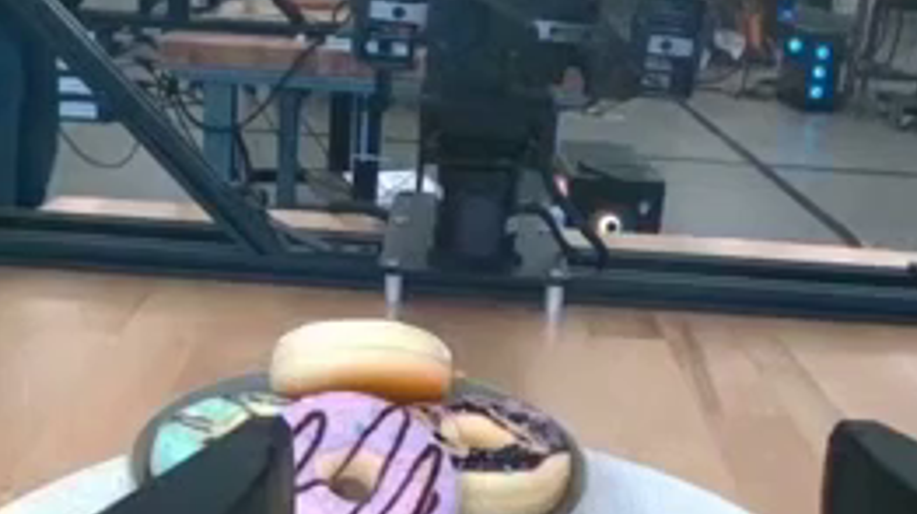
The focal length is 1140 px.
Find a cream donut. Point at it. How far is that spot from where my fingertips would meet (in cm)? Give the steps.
Where the fingertips would meet: at (548, 492), depth ≈ 10.9 cm
Cream donut: at (376, 358), depth ≈ 49.8 cm
Forward = object depth − fingertip depth = 49.8 − 10.9 = 38.9 cm
Right of the fingertips ≈ -3.7 cm
Down from the fingertips ≈ 0.8 cm
Total distance = √(forward² + right² + down²) = √(38.9² + (-3.7)² + 0.8²) = 39.1 cm
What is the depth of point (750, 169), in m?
4.139
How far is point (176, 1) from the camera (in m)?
2.135
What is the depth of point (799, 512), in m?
0.513
